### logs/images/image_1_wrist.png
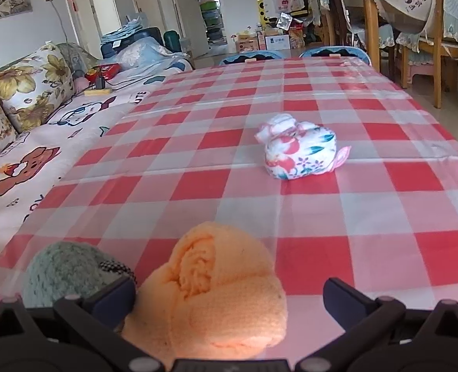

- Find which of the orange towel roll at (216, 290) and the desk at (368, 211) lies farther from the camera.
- the desk
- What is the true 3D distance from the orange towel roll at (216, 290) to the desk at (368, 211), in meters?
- ~0.165 metres
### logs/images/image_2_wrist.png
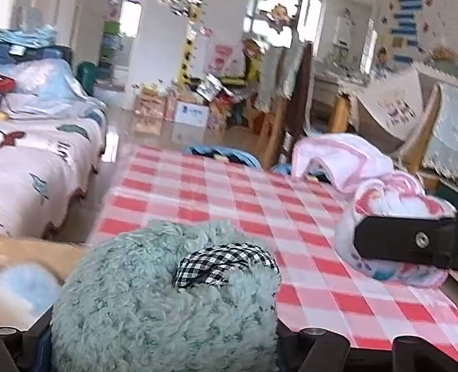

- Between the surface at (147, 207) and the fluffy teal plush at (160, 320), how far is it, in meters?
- ~0.586 metres
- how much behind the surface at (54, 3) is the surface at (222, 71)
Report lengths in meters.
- ~0.592 metres
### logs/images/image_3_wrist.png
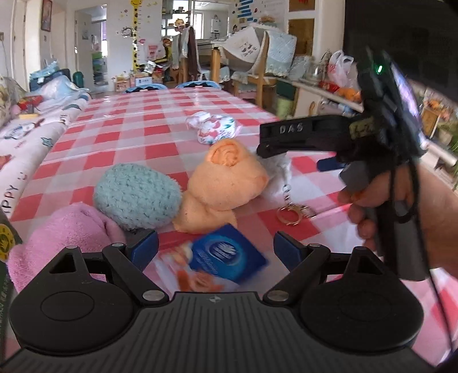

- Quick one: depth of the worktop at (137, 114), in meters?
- ~0.515 metres
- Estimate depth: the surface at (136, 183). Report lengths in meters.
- ~0.163 metres
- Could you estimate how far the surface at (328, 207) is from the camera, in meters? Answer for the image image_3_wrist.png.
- ~0.230 metres
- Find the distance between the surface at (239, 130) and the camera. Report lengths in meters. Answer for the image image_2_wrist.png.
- ~4.408 metres
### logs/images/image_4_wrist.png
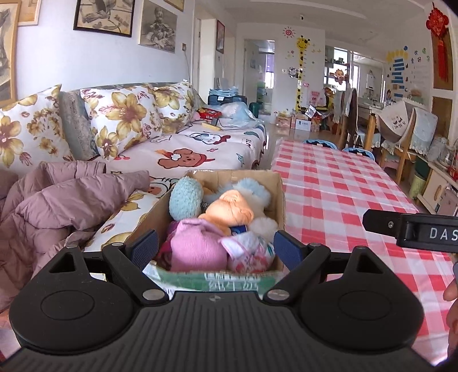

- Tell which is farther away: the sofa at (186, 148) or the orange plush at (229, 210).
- the sofa
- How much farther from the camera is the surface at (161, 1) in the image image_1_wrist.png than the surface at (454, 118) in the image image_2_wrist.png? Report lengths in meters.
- 1.494 metres
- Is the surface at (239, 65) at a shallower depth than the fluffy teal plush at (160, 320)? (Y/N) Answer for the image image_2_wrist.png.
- N
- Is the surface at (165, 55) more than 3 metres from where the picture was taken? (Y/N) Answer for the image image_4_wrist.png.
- N
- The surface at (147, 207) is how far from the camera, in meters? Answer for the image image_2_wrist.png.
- ~0.678 metres
